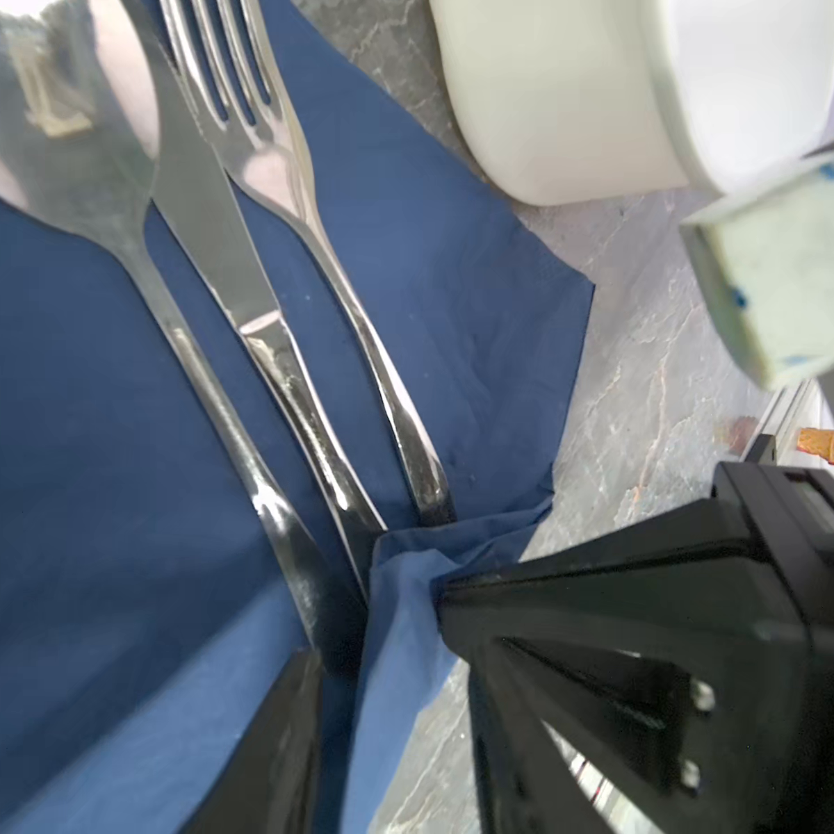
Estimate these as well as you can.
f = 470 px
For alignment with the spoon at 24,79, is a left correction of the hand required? yes
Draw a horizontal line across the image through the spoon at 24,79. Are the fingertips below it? yes
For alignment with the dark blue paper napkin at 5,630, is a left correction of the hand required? yes
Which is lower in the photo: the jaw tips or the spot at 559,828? the spot at 559,828
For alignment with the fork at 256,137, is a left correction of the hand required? yes
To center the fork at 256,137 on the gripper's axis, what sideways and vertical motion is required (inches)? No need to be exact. left by 1 inch; up by 4 inches
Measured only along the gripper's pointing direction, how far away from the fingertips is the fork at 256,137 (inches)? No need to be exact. 2 inches
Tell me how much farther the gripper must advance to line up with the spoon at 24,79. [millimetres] 32 millimetres
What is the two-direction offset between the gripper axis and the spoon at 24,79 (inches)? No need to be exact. left by 2 inches; up by 4 inches
